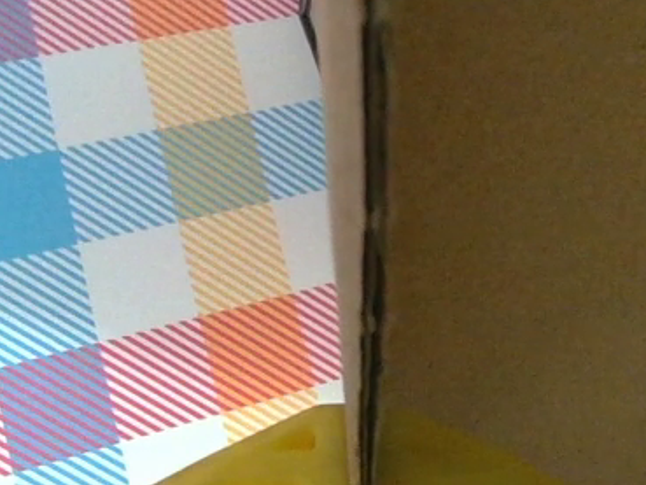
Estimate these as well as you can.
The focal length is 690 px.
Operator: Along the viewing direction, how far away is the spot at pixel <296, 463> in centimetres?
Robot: 7.7
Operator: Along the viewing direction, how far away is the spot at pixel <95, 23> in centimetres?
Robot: 62.8
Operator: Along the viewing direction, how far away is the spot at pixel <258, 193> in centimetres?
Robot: 64.5
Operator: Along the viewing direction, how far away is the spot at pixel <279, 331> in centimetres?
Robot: 63.8
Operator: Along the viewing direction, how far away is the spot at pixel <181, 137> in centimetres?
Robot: 63.6
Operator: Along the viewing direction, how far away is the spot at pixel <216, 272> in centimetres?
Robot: 63.3
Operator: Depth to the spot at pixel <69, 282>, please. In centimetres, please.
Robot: 60.9
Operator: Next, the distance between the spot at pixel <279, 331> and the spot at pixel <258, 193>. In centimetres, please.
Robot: 12.9
